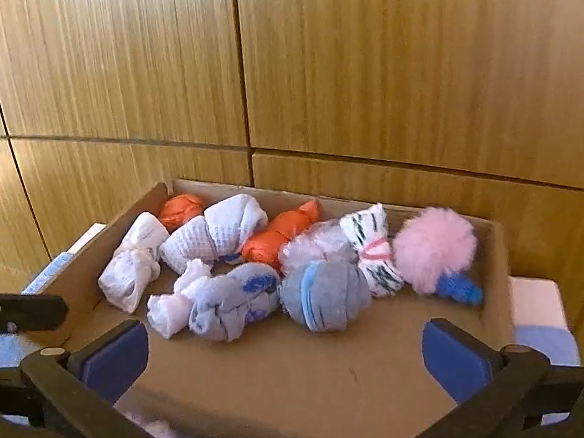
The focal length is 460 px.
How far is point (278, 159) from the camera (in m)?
0.376
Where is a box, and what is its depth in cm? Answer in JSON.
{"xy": [499, 273], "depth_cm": 28.0}
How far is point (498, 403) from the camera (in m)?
0.066
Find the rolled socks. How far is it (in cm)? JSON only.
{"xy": [251, 273], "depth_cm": 30.2}
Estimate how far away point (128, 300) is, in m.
0.312
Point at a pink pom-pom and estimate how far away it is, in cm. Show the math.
Location: (433, 249)
Endpoints: (413, 216), (453, 275)
Span in pixels = sqrt((453 - 413)^2 + (275 - 216)^2) = 71 px
Real span: about 5.0 cm
Distance from the camera = focal length * real span / span in pixels = 460 * 5.0 / 71 = 32.4 cm
